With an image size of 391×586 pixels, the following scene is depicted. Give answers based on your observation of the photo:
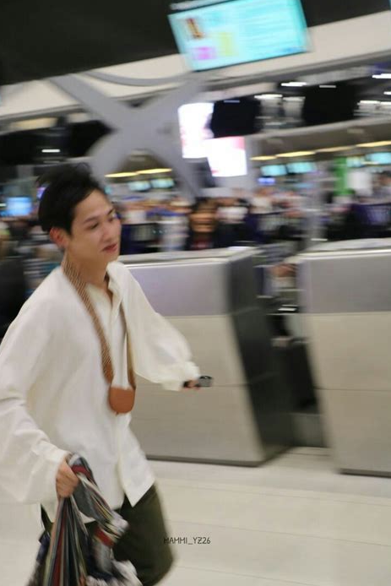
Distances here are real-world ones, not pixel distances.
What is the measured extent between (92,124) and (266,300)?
52.3 ft

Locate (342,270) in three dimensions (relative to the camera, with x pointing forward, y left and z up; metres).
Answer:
(4.32, -0.79, 0.12)

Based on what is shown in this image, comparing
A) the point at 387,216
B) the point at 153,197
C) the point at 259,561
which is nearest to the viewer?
the point at 259,561

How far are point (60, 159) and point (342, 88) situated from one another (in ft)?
25.0

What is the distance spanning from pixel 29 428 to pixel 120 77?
16379mm

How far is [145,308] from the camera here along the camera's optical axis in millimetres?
2236

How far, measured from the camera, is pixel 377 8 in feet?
42.2

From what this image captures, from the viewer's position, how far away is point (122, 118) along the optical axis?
15.8 m

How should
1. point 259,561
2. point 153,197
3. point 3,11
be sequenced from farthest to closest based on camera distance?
point 153,197
point 3,11
point 259,561

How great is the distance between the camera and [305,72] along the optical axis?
53.8 ft

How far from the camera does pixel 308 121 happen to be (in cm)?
1890

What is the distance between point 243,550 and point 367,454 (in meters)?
1.12

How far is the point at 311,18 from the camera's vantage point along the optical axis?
13.4m

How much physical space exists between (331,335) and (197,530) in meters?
1.26

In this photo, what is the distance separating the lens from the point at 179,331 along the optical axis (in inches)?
195

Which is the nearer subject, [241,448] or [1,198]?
[241,448]

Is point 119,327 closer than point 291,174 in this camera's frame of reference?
Yes

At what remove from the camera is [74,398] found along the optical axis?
1929mm

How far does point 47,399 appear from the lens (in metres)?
1.93

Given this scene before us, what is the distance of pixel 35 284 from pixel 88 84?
371 inches

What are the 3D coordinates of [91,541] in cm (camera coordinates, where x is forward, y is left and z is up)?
(187, 24, -57)

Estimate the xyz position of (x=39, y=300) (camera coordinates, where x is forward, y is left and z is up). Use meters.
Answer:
(1.91, 0.37, -0.02)

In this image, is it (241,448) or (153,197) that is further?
(153,197)
